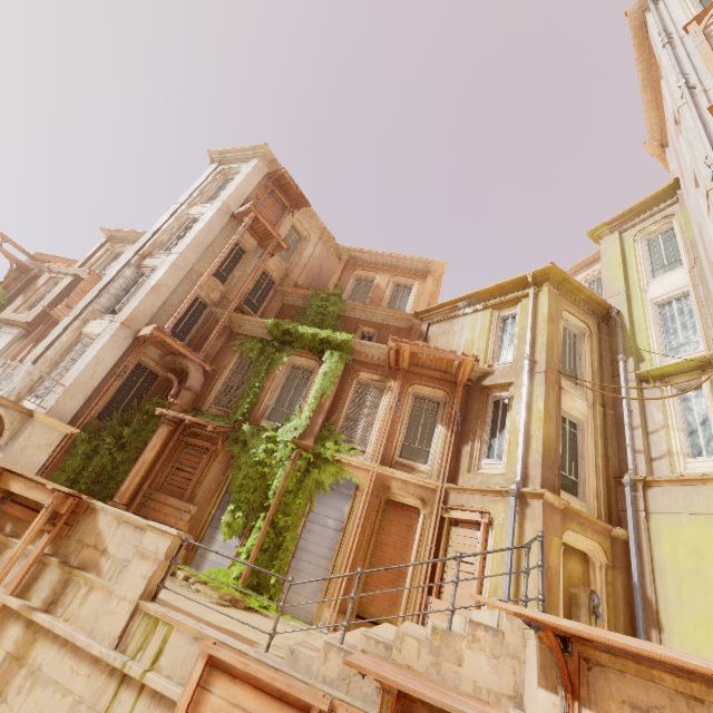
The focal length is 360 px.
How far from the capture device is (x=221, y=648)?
16.5 feet

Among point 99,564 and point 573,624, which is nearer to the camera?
point 573,624

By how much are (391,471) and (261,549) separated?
15.0 feet

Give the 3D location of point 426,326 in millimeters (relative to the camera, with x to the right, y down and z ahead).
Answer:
(3339, -1416, 17094)

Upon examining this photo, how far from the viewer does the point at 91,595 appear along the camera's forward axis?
19.4 feet

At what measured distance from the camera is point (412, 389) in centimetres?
1366

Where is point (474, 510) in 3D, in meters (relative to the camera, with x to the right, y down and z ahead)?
(3.36, 4.41, 10.20)

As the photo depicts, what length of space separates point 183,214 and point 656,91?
2184cm

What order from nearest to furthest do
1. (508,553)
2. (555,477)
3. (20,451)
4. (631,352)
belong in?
1. (508,553)
2. (555,477)
3. (20,451)
4. (631,352)

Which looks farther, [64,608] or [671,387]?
[671,387]

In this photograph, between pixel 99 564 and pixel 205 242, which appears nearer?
pixel 99 564

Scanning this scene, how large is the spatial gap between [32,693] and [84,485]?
7325 mm

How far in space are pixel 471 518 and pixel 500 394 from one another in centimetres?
442

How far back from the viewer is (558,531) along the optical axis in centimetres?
894

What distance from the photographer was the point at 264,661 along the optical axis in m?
5.04

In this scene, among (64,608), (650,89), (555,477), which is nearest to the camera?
(64,608)

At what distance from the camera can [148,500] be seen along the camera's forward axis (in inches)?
464

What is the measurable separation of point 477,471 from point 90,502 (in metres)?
10.0

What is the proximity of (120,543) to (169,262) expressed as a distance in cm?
1179

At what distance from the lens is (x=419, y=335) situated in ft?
55.9

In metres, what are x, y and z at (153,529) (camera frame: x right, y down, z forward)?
(-3.60, 3.07, 6.32)

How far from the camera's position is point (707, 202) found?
24.9ft

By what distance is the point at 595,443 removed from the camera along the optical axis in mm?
11305
